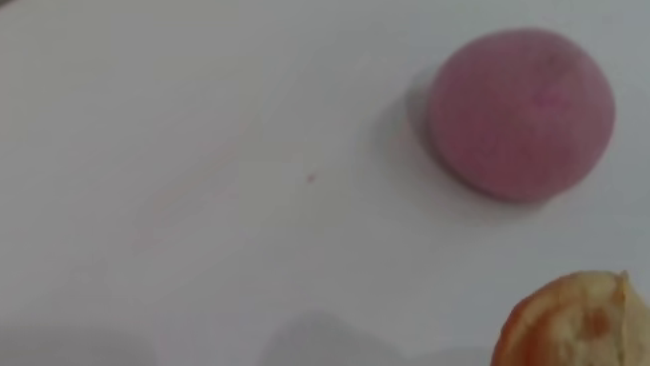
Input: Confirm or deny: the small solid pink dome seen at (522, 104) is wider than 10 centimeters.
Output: No.
